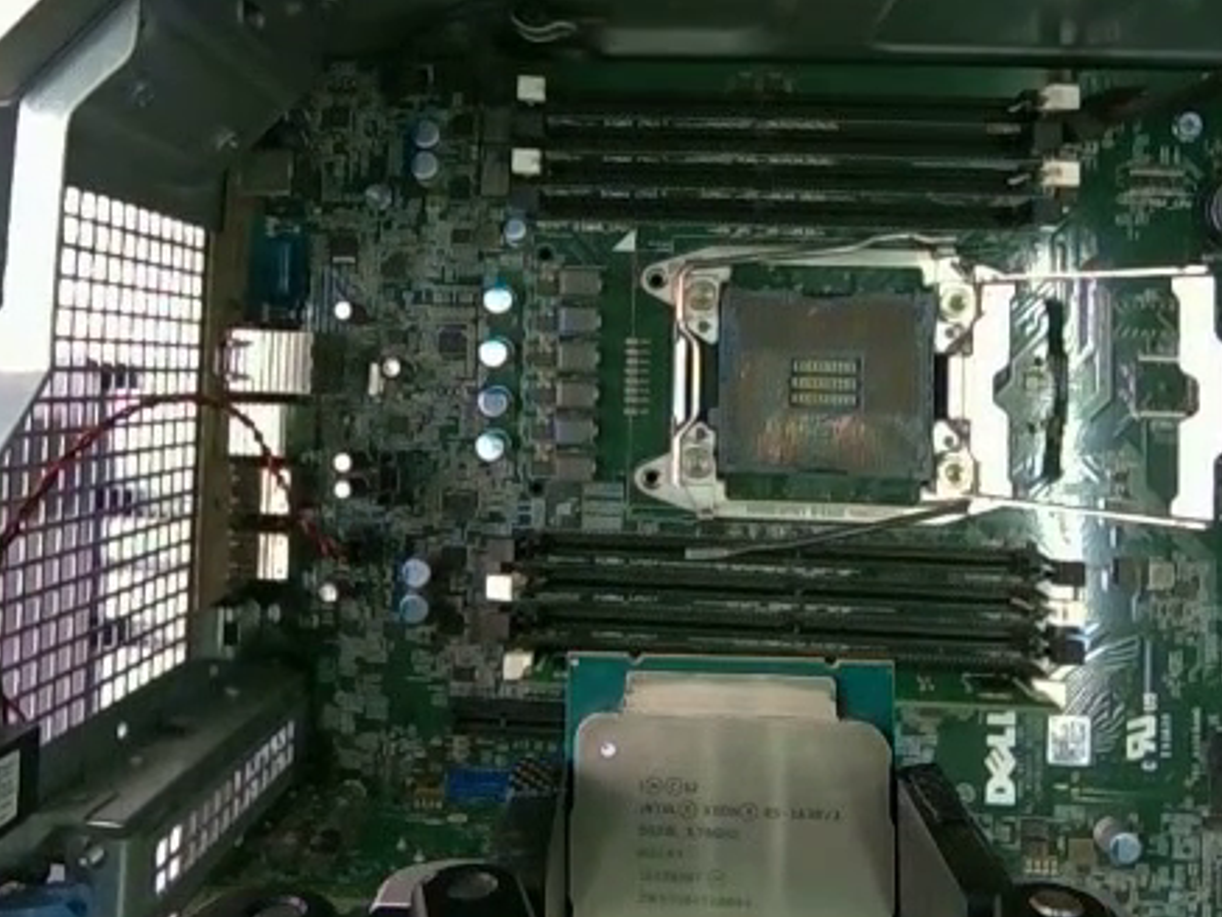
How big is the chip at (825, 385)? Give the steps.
True size ≈ 5.9 cm
Edge pixels: (717, 382), (932, 388)
Apparent size = √((932 − 717)² + (388 − 382)²) = 215 px
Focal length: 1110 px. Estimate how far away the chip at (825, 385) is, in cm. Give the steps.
Distance from the camera = focal length × true size ÷ apparent size = 1110 × 5.9 ÷ 215 = 30.5 cm
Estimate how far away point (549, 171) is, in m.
0.310
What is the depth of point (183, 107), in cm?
23.1
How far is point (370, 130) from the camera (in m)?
0.322
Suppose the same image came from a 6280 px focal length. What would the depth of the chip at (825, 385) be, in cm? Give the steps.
Distance from the camera = focal length × true size ÷ apparent size = 6280 × 5.9 ÷ 215 = 172.3 cm
